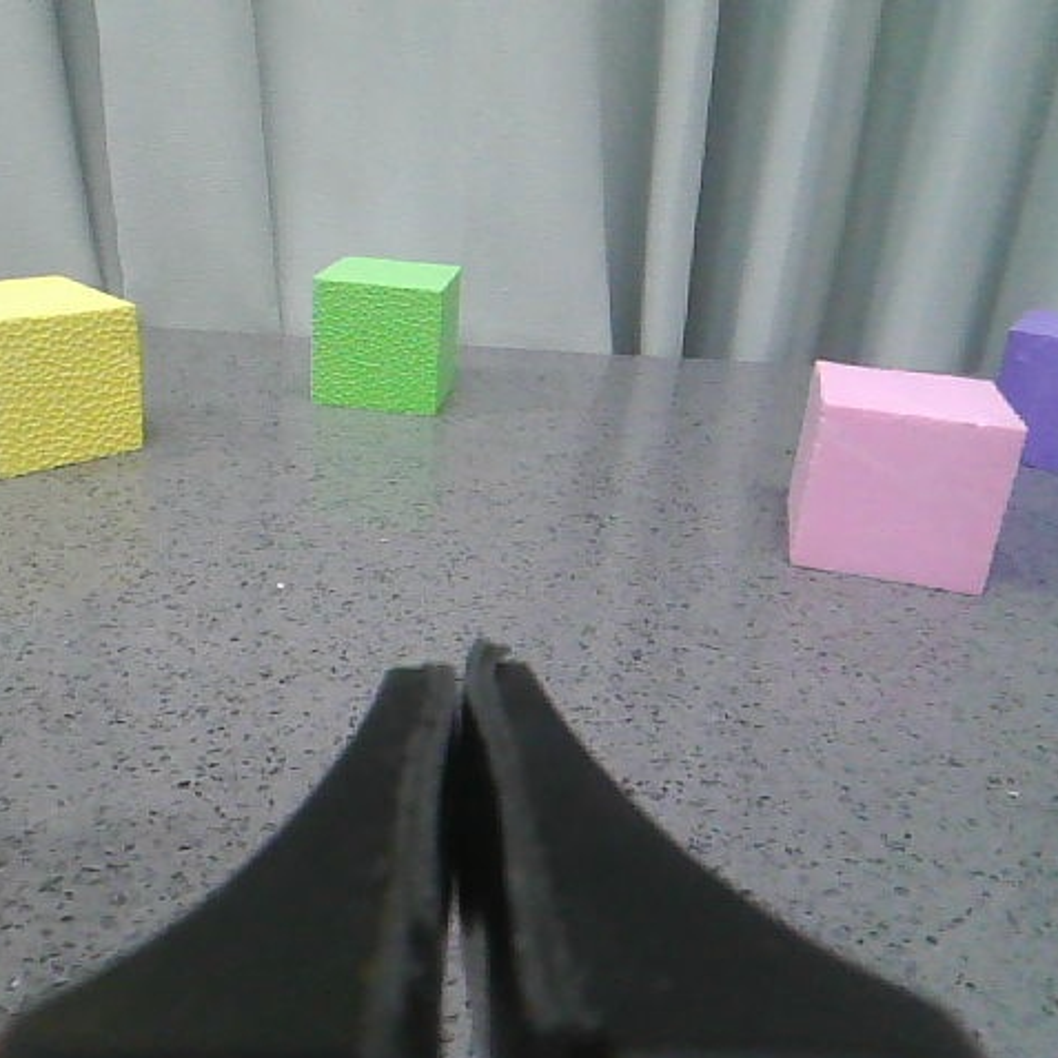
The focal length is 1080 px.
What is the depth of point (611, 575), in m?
0.365
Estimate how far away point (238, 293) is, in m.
0.628
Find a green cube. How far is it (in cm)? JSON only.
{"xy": [382, 311], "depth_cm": 49.6}
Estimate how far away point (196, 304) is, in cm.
62.9
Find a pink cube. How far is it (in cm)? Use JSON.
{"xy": [906, 464], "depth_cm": 35.9}
